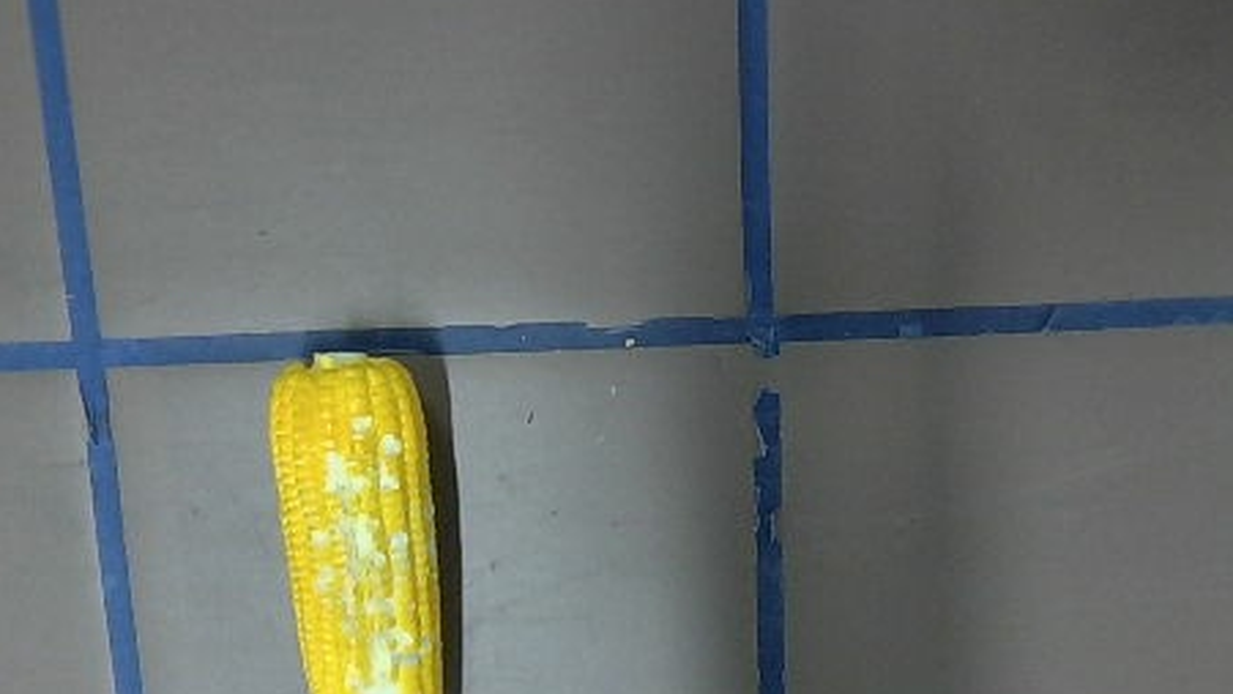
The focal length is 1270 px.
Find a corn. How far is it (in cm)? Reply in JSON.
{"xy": [348, 413], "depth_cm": 40.8}
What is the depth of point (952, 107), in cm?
43.7
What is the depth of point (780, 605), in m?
0.472
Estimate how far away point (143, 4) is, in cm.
42.4
